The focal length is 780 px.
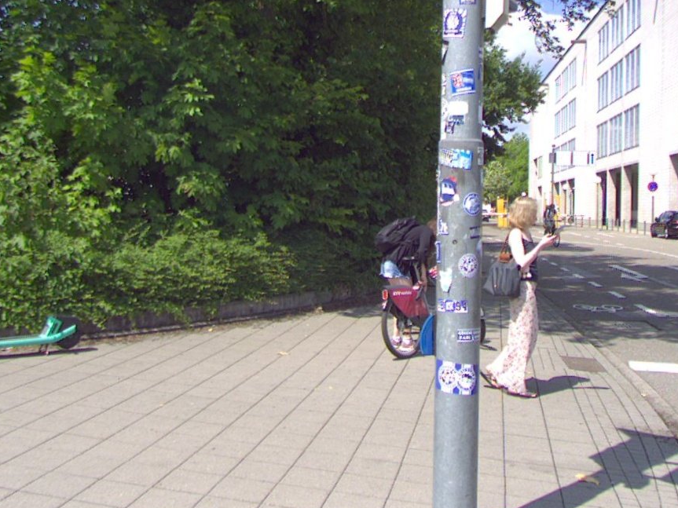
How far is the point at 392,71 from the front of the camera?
11.3 meters

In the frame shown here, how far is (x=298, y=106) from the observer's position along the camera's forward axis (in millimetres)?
10576

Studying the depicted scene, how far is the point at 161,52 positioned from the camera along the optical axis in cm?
988

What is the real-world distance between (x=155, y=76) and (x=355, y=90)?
5693 mm

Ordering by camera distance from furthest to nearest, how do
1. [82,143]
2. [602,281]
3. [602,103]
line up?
[602,103], [602,281], [82,143]

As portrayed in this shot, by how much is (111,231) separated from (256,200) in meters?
2.16

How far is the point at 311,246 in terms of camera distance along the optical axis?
35.0 ft

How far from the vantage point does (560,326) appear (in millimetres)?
10445

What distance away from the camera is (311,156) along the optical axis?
420 inches

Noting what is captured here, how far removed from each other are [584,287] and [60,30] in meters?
10.8

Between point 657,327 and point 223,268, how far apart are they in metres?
5.76

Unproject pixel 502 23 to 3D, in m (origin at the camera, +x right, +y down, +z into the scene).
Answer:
(0.73, -0.99, 3.48)

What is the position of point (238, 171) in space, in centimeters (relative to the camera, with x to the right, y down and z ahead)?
(-138, -108, 1049)

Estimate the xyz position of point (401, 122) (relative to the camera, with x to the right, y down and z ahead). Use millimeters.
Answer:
(1051, -2152, 13255)

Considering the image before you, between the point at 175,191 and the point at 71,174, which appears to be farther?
the point at 175,191

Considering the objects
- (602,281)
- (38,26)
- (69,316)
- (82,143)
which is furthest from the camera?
(602,281)

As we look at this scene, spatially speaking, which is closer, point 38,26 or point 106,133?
point 106,133

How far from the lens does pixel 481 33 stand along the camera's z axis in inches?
132

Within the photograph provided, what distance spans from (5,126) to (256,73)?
3202 millimetres

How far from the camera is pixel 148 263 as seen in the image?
8.44 m

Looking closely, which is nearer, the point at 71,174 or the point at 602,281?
the point at 71,174

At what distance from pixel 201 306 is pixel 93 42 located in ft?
11.6

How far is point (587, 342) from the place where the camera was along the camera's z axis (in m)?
9.17
